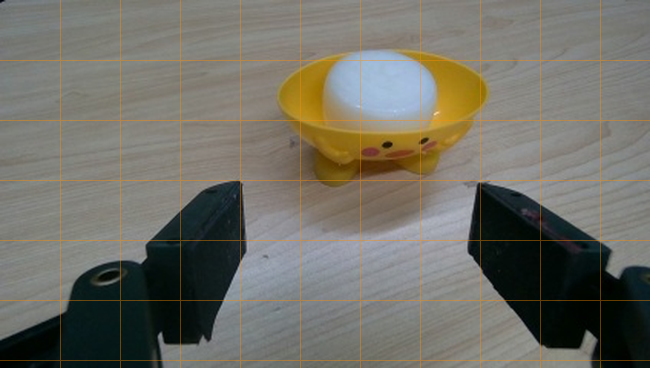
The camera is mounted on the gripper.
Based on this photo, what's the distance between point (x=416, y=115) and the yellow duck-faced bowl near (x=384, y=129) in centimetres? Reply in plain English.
From point (x=416, y=115) to the yellow duck-faced bowl near (x=384, y=129) it is 2.0 centimetres.
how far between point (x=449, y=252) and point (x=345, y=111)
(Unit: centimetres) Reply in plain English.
The 3D distance between point (x=449, y=252) and point (x=345, y=111) comes to 10.3 centimetres.
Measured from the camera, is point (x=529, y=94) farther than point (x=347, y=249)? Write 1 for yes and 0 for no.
1
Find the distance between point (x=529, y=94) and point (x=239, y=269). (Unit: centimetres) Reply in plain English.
As the crow flies, point (x=529, y=94) to point (x=239, y=269) is 27.9 centimetres.
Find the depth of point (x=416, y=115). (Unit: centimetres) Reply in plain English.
The distance from the camera to point (x=416, y=115) is 18.1 centimetres.
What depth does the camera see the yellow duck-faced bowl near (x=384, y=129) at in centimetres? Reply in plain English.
The estimated depth of the yellow duck-faced bowl near (x=384, y=129) from the camera is 17.9 centimetres.
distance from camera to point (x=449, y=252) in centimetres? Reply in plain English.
The range from the camera to point (x=449, y=252) is 19.8 centimetres.
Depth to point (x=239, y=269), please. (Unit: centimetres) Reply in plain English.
The depth of point (x=239, y=269) is 18.5 centimetres.
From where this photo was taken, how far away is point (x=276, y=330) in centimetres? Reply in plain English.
Measured from the camera, point (x=276, y=330) is 16.8 centimetres away.
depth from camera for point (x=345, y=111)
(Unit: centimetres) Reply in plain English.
The camera sees point (x=345, y=111) at a depth of 18.1 centimetres.
